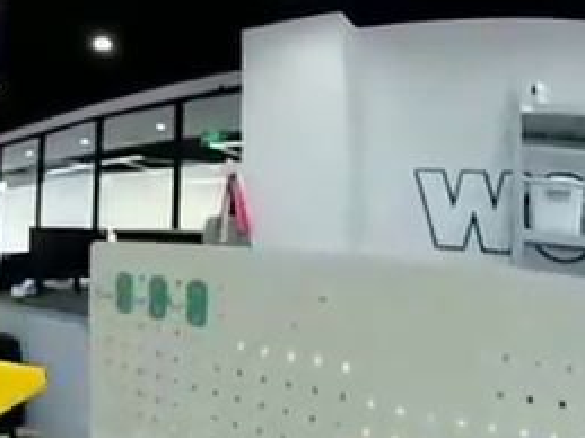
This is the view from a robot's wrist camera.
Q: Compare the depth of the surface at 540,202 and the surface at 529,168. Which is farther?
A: the surface at 529,168
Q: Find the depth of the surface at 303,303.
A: 0.40 m
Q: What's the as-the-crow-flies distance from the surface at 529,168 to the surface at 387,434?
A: 2.51 m
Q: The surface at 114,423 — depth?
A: 0.49 m
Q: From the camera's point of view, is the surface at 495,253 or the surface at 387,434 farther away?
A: the surface at 495,253
